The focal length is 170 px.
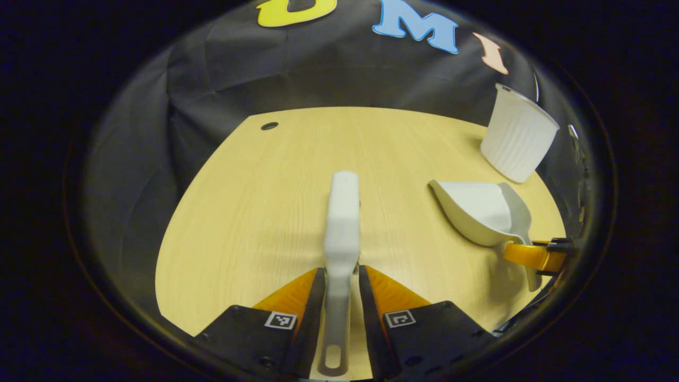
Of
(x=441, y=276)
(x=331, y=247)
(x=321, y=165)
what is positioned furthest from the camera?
(x=321, y=165)

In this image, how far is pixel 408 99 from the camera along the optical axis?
539mm

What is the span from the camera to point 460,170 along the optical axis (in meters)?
0.325

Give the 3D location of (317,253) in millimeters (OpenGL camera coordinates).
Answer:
(-28, -89, -209)

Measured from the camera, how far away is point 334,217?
0.160 meters

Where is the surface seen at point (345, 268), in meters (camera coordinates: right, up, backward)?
(0.006, -0.071, -0.130)

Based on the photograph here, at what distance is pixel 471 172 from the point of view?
321 millimetres

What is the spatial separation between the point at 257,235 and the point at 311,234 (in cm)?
8.4

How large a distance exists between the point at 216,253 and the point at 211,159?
327mm

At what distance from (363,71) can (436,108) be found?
1.156 ft

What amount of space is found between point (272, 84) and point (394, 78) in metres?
0.453

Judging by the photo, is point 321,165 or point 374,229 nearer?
point 374,229

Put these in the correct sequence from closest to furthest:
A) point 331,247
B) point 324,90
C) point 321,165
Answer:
point 331,247
point 321,165
point 324,90

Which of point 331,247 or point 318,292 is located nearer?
point 318,292

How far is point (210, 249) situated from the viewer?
0.203 metres

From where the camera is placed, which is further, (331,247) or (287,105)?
(287,105)

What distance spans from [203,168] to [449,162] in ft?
2.083

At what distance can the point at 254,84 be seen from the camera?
0.450 meters

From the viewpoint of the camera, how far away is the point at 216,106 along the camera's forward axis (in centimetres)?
47.6

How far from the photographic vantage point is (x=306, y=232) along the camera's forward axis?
0.761 ft

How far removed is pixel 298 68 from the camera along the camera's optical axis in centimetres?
43.0

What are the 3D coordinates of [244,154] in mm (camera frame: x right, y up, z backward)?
(-244, 117, -380)

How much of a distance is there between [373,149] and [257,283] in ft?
1.213
